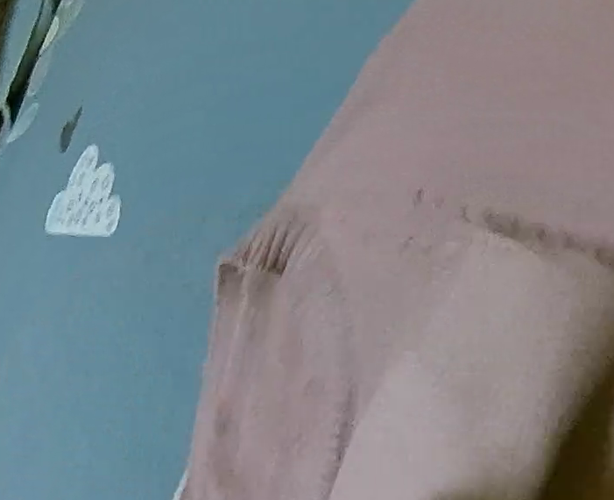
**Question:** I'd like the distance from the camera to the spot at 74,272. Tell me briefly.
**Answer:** From where the picture was taken, the spot at 74,272 is about 44.5 cm away.

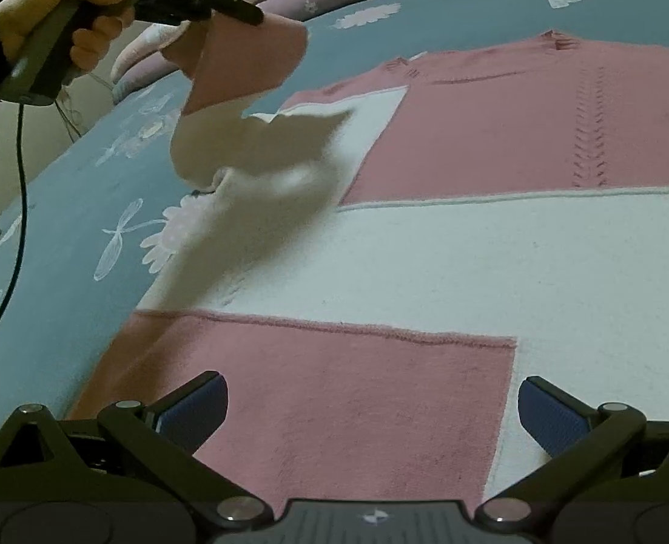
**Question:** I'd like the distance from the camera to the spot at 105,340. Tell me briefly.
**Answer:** From where the picture was taken, the spot at 105,340 is about 34.9 cm away.

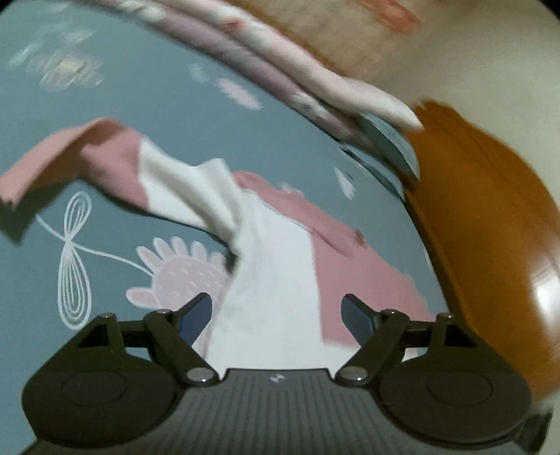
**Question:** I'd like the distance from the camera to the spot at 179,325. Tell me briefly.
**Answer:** From where the picture was taken, the spot at 179,325 is about 9.8 cm away.

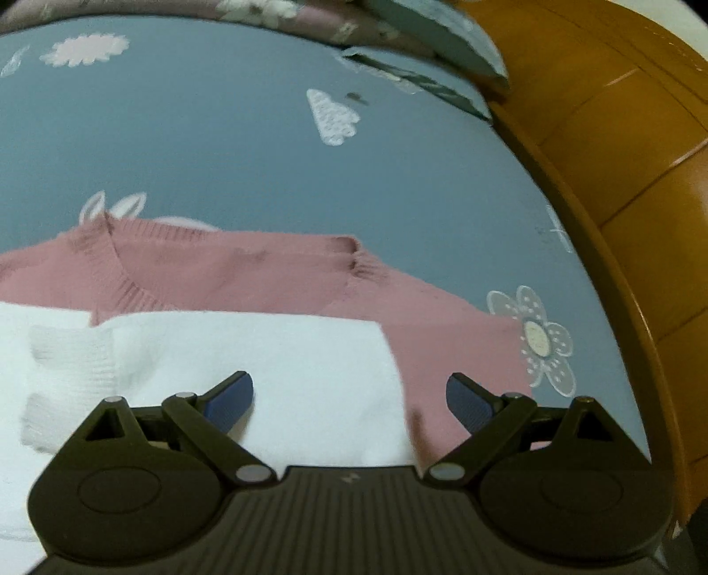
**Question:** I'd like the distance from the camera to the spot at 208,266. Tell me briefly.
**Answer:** From where the picture was taken, the spot at 208,266 is about 19.5 cm away.

